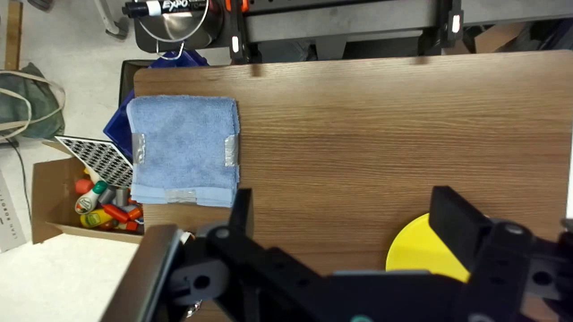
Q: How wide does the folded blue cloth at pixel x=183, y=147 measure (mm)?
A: 165 mm
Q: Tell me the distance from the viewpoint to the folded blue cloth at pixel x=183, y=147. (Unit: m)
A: 0.488 m
